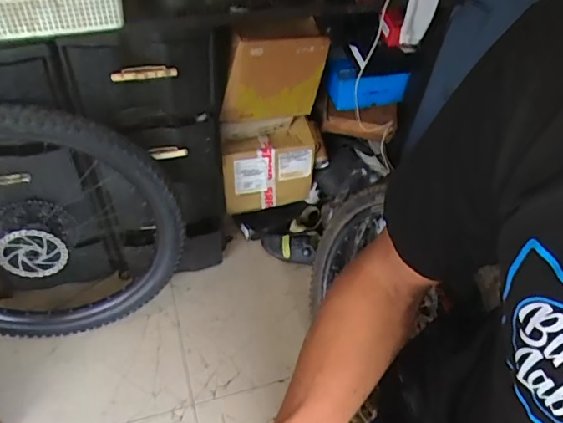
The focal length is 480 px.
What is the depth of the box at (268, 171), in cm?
148.4
